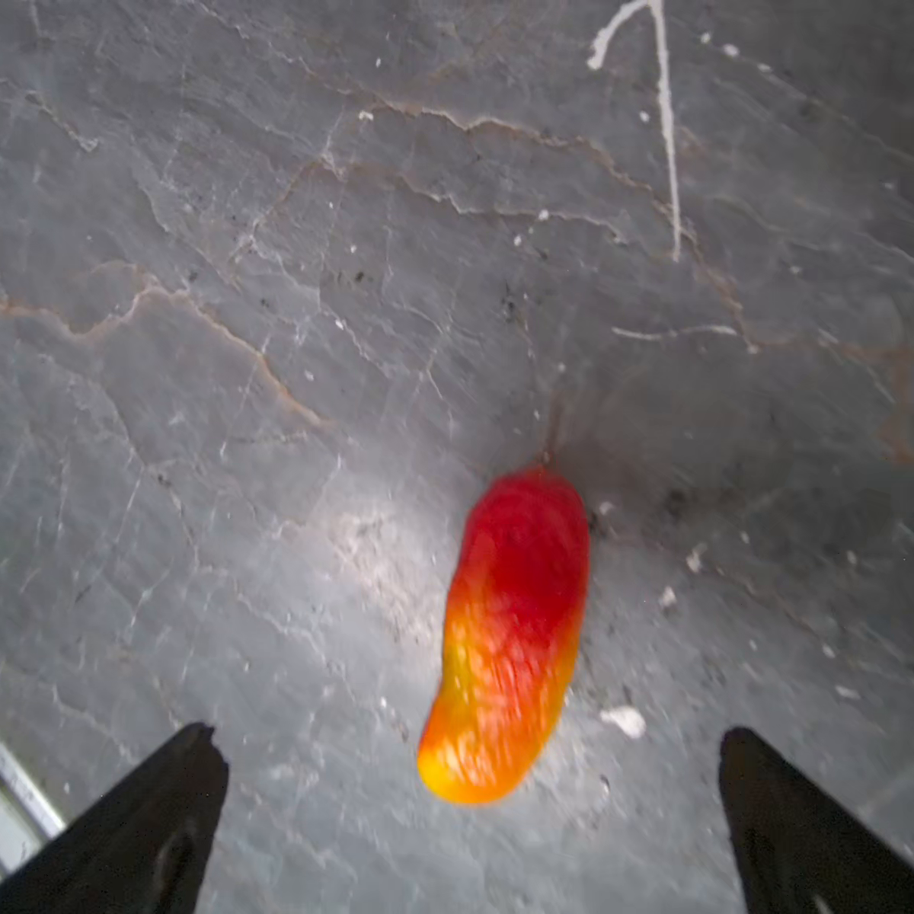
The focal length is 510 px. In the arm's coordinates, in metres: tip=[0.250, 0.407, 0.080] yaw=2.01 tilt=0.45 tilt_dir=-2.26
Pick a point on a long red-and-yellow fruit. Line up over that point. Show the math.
Long red-and-yellow fruit: at (519, 588)
Spot straight below the gripper: (511, 676)
Error right in the image ≈ 0.001 m
Error up in the image ≈ 0.021 m
Image right, in the arm's axes = (cos(yaw), sin(yaw)) = (cos(2.01), sin(2.01)) = (-0.425, 0.905)
Image up, in the arm's axes = (-sin(yaw), cos(yaw)) = (-0.905, -0.425)
Move = error right × image right + error up × image up = 0.001 × (-0.425, 0.905) + 0.021 × (-0.905, -0.425) = (-0.019, -0.008) m
Target = tip + move = (0.250, 0.407) + (-0.019, -0.008) = (0.231, 0.399) m
Distance to move = √((-0.019)² + (-0.008)²) = 0.021 m
Lined up before the move (within 0.02 m)? 0.021 ≥ 0.02, so no
